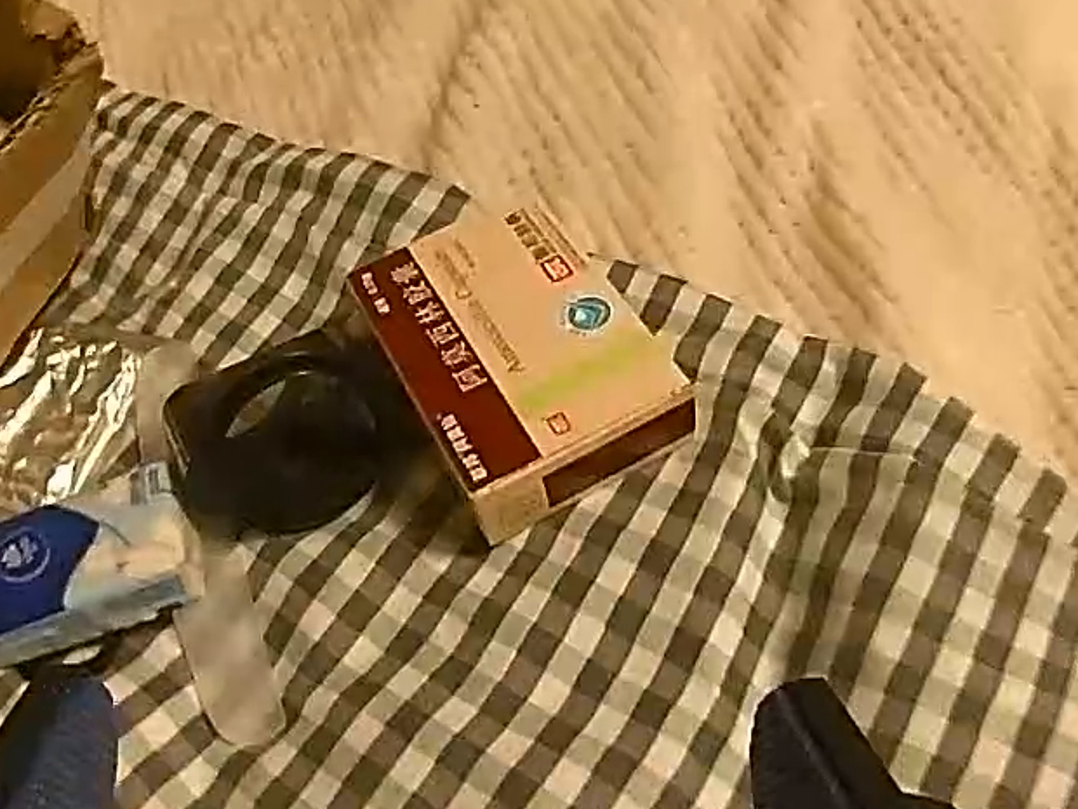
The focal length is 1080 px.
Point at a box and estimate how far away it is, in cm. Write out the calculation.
Location: (529, 369)
Edge pixels: (418, 411), (619, 298)
Apparent span = √((619 − 418)² + (411 − 298)²) = 231 px
True span ≈ 7.2 cm
Distance from the camera = focal length × true span / apparent span = 1080 × 7.2 / 231 = 33.7 cm
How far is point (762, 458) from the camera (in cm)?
31.7
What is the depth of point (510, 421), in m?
0.311
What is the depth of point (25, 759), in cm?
9.6
